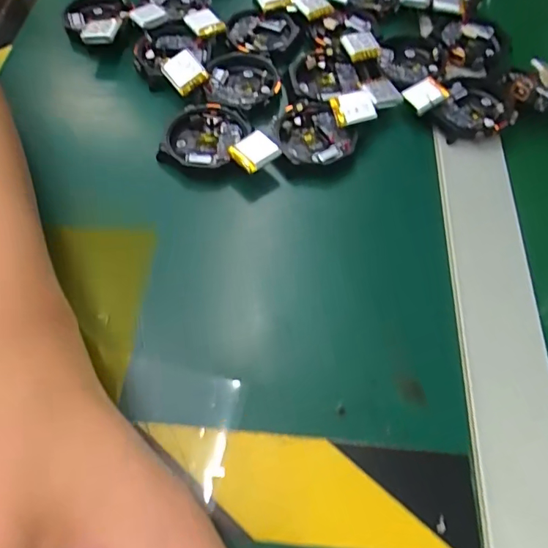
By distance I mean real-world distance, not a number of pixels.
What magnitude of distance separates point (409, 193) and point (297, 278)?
89mm

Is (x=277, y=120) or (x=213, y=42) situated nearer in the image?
(x=277, y=120)

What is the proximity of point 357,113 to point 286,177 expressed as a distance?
0.183ft

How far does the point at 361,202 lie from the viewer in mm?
286

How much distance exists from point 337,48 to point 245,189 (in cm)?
11.7

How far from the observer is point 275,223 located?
28.7 cm

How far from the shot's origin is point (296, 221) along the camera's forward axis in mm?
289

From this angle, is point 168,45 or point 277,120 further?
point 168,45

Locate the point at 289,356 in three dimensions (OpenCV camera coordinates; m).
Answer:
(0.011, 0.059, 0.340)

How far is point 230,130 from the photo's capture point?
0.901 ft

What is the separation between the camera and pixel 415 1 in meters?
0.329

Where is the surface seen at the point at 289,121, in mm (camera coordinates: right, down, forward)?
(9, -90, 280)

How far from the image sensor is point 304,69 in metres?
0.304

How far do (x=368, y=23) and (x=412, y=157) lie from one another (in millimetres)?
117

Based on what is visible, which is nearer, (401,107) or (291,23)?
(401,107)

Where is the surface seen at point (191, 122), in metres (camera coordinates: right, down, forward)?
(-0.049, -0.090, 0.282)

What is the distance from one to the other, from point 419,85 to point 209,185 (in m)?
0.143

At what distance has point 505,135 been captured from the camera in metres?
0.282

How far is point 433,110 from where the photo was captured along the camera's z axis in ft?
0.934

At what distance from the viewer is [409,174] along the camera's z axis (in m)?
0.288

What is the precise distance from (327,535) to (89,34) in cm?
31.4
